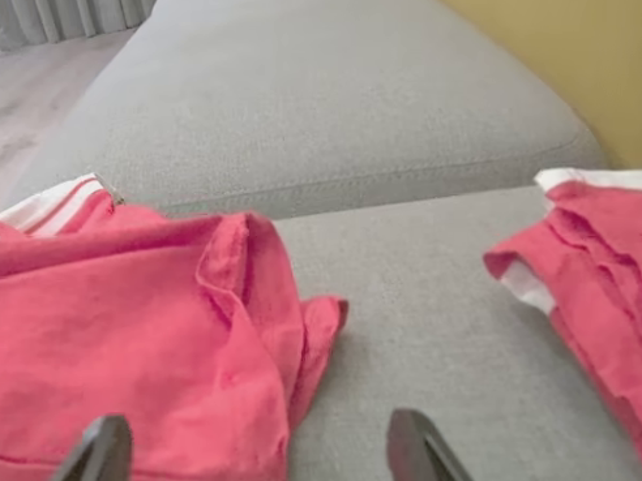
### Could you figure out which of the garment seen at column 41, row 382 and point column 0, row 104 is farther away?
point column 0, row 104

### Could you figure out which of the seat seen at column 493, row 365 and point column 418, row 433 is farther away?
the seat seen at column 493, row 365

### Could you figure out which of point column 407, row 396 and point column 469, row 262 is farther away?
point column 469, row 262

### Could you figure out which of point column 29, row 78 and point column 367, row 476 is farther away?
point column 29, row 78

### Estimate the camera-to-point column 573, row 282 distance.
9.0 inches

